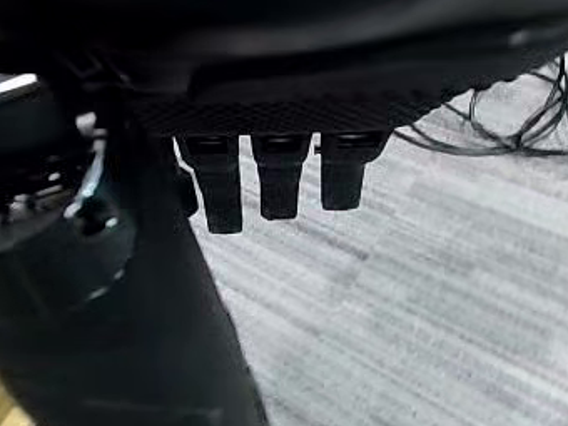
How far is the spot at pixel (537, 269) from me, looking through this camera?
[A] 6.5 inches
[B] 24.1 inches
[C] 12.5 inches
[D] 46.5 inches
B
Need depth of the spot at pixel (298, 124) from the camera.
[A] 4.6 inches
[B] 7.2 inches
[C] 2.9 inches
C
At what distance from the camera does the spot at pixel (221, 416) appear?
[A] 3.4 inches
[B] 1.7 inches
A
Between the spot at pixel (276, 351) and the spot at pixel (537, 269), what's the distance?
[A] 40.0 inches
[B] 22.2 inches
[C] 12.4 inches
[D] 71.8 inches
C
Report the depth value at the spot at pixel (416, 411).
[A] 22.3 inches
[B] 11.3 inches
A
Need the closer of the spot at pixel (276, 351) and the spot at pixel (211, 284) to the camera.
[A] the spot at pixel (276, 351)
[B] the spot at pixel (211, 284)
B
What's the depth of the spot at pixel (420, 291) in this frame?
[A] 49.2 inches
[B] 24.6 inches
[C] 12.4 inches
B
